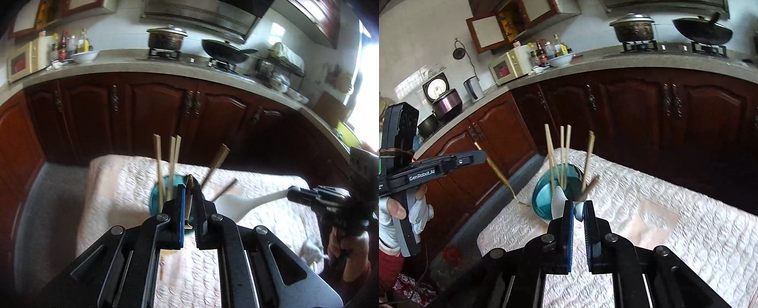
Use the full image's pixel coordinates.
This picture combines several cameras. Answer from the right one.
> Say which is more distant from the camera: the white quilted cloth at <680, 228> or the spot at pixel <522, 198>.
The spot at pixel <522, 198>, I'd say.
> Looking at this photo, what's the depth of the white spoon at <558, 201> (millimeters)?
Around 132 mm.
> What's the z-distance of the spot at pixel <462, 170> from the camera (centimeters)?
It's 109 cm away.
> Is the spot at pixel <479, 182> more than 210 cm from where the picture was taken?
No
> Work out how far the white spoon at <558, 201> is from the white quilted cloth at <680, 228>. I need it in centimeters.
Best guess: 30 cm.
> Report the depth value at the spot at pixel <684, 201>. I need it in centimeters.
Close to 28 cm.
